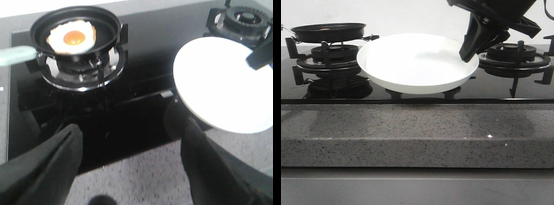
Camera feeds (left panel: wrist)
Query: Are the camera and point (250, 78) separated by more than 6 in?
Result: Yes
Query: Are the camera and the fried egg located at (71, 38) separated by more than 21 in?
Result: No
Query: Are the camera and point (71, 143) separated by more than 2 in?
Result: Yes
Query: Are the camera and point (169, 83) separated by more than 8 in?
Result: Yes
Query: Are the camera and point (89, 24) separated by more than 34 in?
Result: No
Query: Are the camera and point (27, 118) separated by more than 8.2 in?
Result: Yes
